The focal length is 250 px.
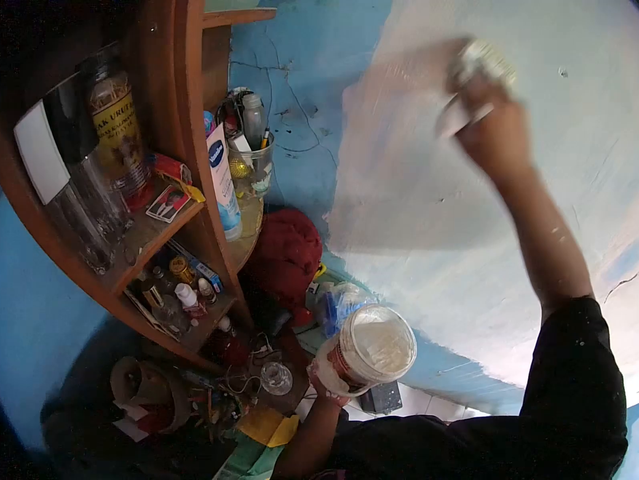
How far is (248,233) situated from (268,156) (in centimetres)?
13.2

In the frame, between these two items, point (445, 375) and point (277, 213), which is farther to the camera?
point (445, 375)

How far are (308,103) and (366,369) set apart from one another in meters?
0.445

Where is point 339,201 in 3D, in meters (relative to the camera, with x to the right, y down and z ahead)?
(0.041, -0.081, 0.511)

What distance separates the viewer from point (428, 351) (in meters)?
0.763

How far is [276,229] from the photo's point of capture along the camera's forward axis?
0.558m

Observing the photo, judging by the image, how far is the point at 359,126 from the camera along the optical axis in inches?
14.50

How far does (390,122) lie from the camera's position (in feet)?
1.109

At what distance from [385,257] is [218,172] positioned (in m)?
0.411

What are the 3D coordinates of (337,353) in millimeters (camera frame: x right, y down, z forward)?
(28, 196, 395)

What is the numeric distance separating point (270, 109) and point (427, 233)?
39.0 cm

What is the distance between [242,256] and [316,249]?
9.92 inches

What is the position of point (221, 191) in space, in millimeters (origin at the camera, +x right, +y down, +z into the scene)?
(-127, -62, 295)

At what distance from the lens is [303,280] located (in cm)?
58.0

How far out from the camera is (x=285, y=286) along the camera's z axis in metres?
0.568

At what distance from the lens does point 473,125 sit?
0.166 m

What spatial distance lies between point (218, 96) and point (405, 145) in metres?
0.345

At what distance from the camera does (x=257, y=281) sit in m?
0.552

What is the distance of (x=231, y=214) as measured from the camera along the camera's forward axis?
0.336 meters
